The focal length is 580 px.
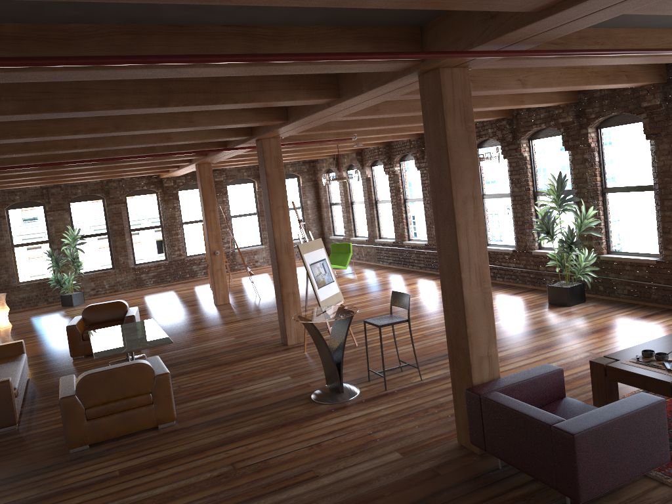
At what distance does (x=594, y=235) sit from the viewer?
924cm

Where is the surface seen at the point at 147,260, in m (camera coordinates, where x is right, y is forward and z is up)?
(-5.43, 16.80, -1.01)

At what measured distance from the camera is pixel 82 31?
3385 mm

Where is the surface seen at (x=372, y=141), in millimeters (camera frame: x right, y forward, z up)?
(786, 12541, 1806)

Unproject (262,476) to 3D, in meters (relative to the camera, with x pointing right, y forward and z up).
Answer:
(-0.60, 4.75, -2.05)

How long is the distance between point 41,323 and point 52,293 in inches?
111

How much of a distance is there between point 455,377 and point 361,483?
3.69 ft

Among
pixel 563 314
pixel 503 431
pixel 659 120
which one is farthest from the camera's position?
pixel 563 314

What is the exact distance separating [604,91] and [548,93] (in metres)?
0.78

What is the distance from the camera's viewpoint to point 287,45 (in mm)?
3921

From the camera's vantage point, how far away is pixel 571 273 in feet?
30.1

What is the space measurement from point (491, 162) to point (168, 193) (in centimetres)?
1119

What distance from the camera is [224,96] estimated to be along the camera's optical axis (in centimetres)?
523

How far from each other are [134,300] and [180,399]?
8455 millimetres

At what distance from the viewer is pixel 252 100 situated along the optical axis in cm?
534

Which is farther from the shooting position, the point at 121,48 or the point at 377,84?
the point at 377,84

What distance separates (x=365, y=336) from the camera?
262 inches

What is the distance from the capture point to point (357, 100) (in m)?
5.67

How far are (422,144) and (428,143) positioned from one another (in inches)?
337

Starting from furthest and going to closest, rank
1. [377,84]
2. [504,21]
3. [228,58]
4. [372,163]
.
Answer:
1. [372,163]
2. [377,84]
3. [504,21]
4. [228,58]

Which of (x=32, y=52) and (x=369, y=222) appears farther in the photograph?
(x=369, y=222)

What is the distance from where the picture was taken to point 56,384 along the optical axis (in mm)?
8066

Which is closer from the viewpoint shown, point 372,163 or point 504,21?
point 504,21
